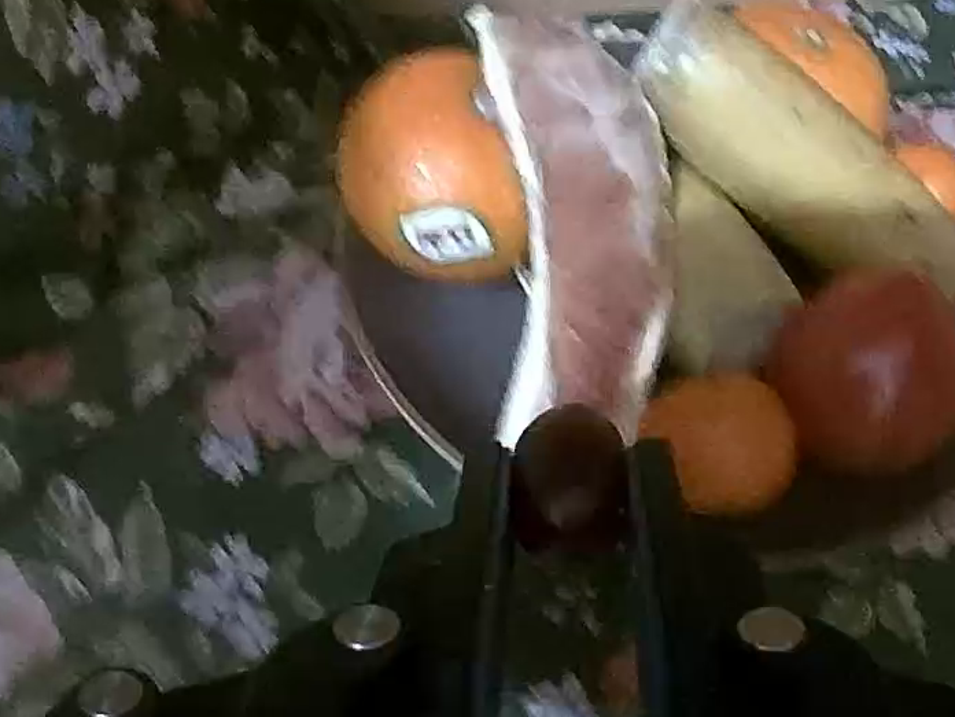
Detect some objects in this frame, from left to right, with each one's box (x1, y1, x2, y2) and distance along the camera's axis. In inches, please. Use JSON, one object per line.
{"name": "orange fruit", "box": [336, 48, 528, 282], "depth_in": 7.3}
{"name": "raw bacon slice", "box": [467, 7, 671, 446], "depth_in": 7.1}
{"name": "orange fruit", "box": [639, 374, 797, 515], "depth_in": 6.5}
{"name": "yellow banana", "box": [667, 161, 800, 375], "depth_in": 7.5}
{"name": "orange fruit", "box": [734, 0, 891, 139], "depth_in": 9.2}

